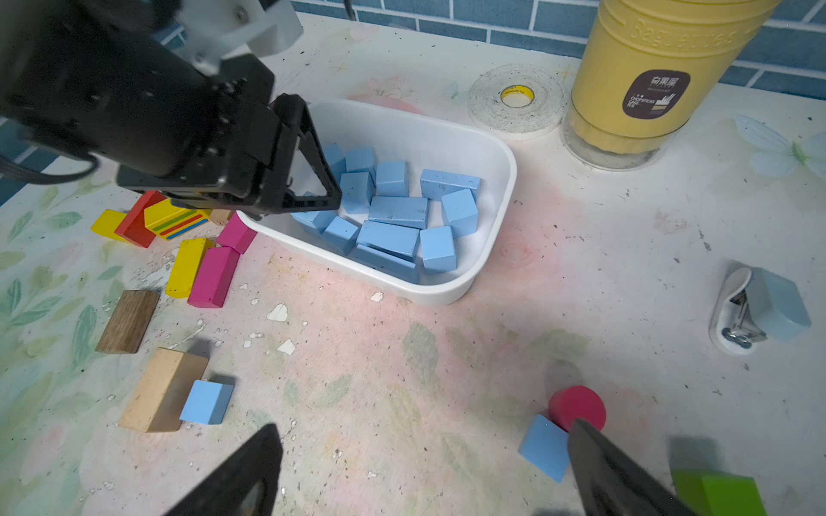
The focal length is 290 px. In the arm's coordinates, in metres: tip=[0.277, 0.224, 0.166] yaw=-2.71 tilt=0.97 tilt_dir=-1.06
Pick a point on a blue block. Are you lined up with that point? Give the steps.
Blue block: pixel (543, 446)
Where the gripper would land if it went straight down: (442, 436)
Gap right in the picture ~ 0.074 m
Gap up in the picture ~ -0.005 m
Picture right, in the arm's axes = (cos(yaw), sin(yaw)) = (cos(-2.71), sin(-2.71)) = (-0.908, -0.418)
Picture up, in the arm's axes = (-sin(yaw), cos(yaw)) = (0.418, -0.908)
Move = gap right * picture right + gap up * picture up = 0.074 * (-0.908, -0.418) + (-0.005) * (0.418, -0.908) = (-0.069, -0.026) m
Goal = tip + move = (0.277, 0.224) + (-0.069, -0.026) = (0.208, 0.198) m
Distance to move = sqrt((-0.069)**2 + (-0.026)**2) = 0.074 m
Lined up (within 0.02 m)? 0.074 >= 0.02, so no
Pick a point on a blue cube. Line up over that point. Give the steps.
Blue cube: pixel (460, 213)
Where the gripper would land if it went straight down: (442, 436)
Gap right in the picture ~ 0.026 m
Gap up in the picture ~ 0.175 m
Picture right, in the arm's axes = (cos(yaw), sin(yaw)) = (cos(-2.71), sin(-2.71)) = (-0.908, -0.418)
Picture up, in the arm's axes = (-sin(yaw), cos(yaw)) = (0.418, -0.908)
Move = gap right * picture right + gap up * picture up = 0.026 * (-0.908, -0.418) + 0.175 * (0.418, -0.908) = (0.050, -0.170) m
Goal = tip + move = (0.277, 0.224) + (0.050, -0.170) = (0.327, 0.054) m
Distance to move = sqrt(0.050**2 + (-0.170)**2) = 0.177 m
Lined up to begin with (within 0.02 m)? 0.177 >= 0.02, so no
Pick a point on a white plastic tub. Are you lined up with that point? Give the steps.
White plastic tub: pixel (434, 144)
Where the gripper would land if it went straight down: (442, 436)
Gap right in the picture ~ 0.003 m
Gap up in the picture ~ 0.254 m
Picture right, in the arm's axes = (cos(yaw), sin(yaw)) = (cos(-2.71), sin(-2.71)) = (-0.908, -0.418)
Picture up, in the arm's axes = (-sin(yaw), cos(yaw)) = (0.418, -0.908)
Move = gap right * picture right + gap up * picture up = 0.003 * (-0.908, -0.418) + 0.254 * (0.418, -0.908) = (0.103, -0.232) m
Goal = tip + move = (0.277, 0.224) + (0.103, -0.232) = (0.380, -0.008) m
Distance to move = sqrt(0.103**2 + (-0.232)**2) = 0.254 m
Lined up (within 0.02 m)? 0.254 >= 0.02, so no
